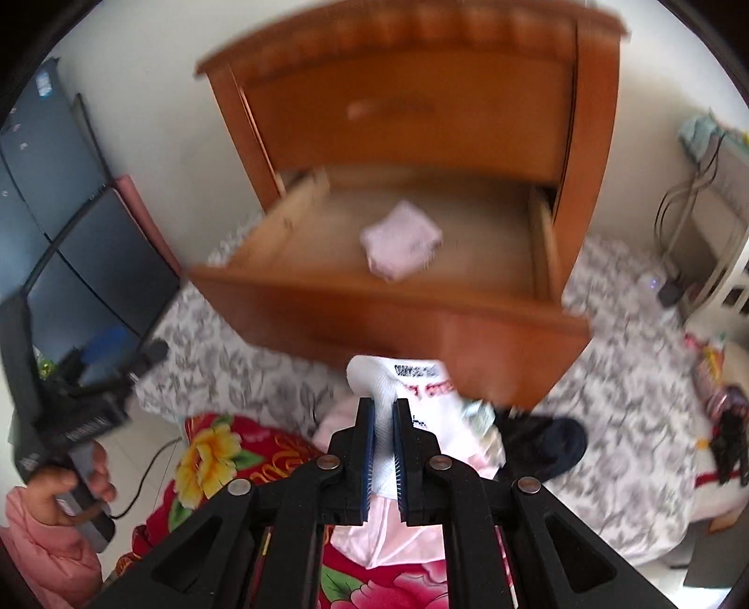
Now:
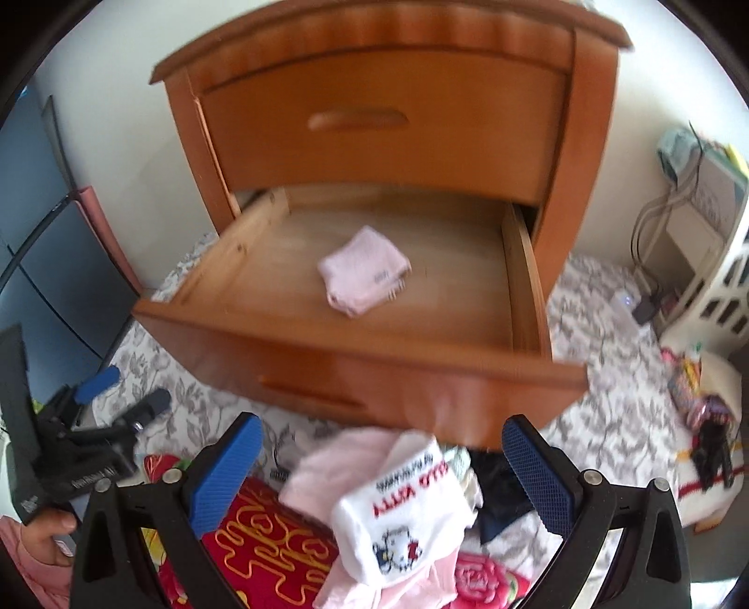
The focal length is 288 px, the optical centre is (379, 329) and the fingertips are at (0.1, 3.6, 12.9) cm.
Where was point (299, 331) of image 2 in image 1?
[343, 282]
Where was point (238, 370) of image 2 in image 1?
[284, 326]
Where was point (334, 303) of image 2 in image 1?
[373, 269]
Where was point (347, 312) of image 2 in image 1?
[385, 278]
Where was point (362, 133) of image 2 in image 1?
[394, 120]
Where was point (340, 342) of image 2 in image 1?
[377, 289]
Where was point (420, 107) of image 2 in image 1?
[444, 97]
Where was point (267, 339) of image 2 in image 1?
[314, 289]
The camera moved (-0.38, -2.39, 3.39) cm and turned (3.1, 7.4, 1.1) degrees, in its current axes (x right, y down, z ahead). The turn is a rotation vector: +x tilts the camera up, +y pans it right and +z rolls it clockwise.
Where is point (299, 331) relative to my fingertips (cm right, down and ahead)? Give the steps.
Same point in image 1: (343, 282)
Lens distortion: small
Corrected for the turn = (343, 282) rotated by (-3.1, -7.4, -1.1) degrees = (304, 298)
Shift in y = 298 - 331 = -33 px
Pixels from centre = 298 - 329 = -31 px
Depth = (focal length * move down - pixels from centre * move ahead) / shift = (288 * (-2.39) - (-31) * 3.39) / (-33) = (-688.32 - (-105.09)) / (-33) = -583.23 / (-33) = 17.7 cm
Right of the camera ~ -5.1 cm
Down from the camera ~ 0.1 cm
From the fingertips = (right, down, depth) - fingertips = (-5.1, 0.1, 17.7) - (0.1, 3.6, 12.9) = (-5.2, -3.5, 4.8) cm
Between the fingers? no
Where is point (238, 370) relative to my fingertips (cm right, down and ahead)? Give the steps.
Same point in image 1: (284, 326)
Lens distortion: too large to triangulate
Estimated depth ~ 22.9 cm
Right of the camera ~ -12.5 cm
Down from the camera ~ 3.6 cm
From the fingertips = (right, down, depth) - fingertips = (-12.5, 3.6, 22.9) - (0.1, 3.6, 12.9) = (-12.6, 0.0, 10.0) cm
Between the fingers? no
